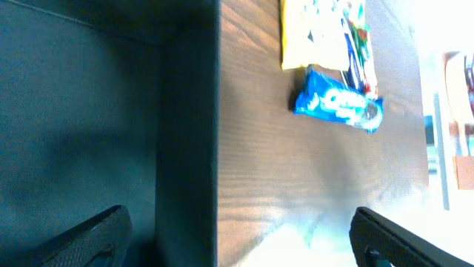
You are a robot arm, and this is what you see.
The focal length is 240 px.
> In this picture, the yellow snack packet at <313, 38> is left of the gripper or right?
Right
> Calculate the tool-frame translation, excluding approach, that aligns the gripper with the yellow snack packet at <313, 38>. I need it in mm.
86 mm right / 50 mm up
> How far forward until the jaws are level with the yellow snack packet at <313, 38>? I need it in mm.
Approx. 224 mm
